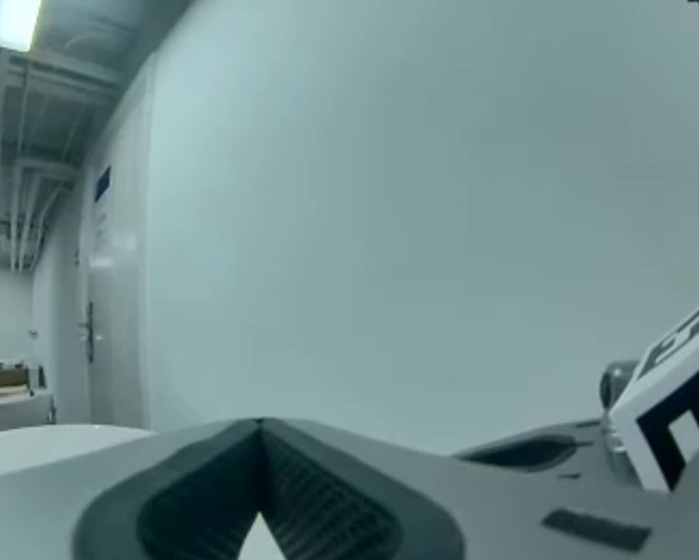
**What's the distance to the surface at 91,264 from the camera position?**
1.3 m

**Range to the surface at 35,219?**
2.2 m

**Hey, which is nearer the camera, the surface at 99,398 or the surface at 142,219?**
the surface at 142,219

**What is the depth value of the surface at 513,340?**
0.4 m

**At what distance from the camera does the surface at 393,80 appear?**
0.4 m

**How far into the scene is the surface at 54,217, counting from the camera?**
2.2 m

